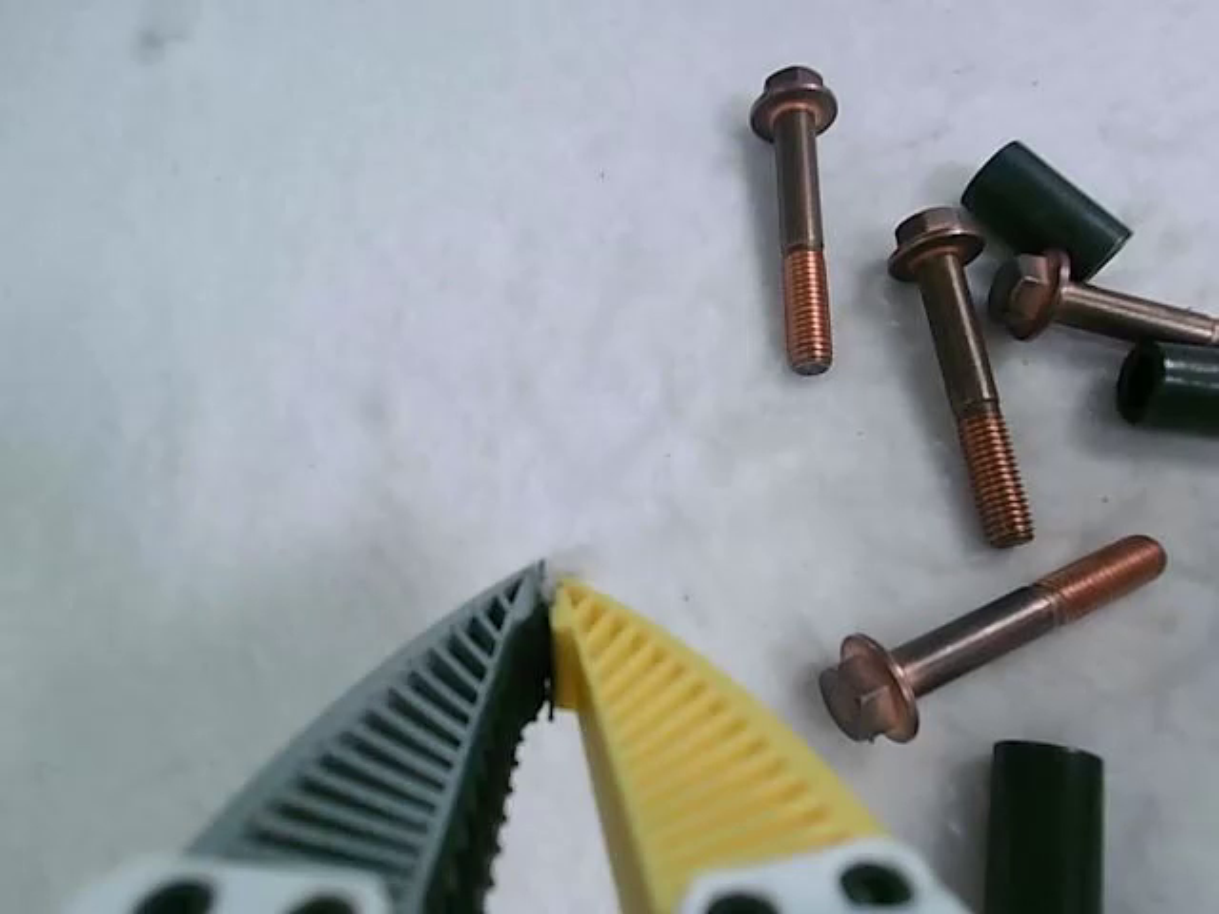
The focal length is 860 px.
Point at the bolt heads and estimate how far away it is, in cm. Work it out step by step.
Pixel: (1031, 298)
Edge pixels: (995, 276), (1058, 303)
Size in the image = sqrt((1058 - 995)^2 + (303 - 276)^2) = 69 px
Real size ≈ 1.3 cm
Distance from the camera = focal length * real size / size in the image = 860 * 1.3 / 69 = 16.2 cm
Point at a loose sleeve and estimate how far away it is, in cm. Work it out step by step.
Pixel: (1172, 381)
Edge pixels: (1167, 343), (1167, 429)
Size in the image = 429 - 343 = 86 px
Real size ≈ 1.7 cm
Distance from the camera = focal length * real size / size in the image = 860 * 1.7 / 86 = 17.0 cm
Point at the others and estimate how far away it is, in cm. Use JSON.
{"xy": [800, 218], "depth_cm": 18.3}
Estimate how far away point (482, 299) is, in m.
0.182
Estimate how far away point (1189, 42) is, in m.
0.211
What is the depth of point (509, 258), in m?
0.186
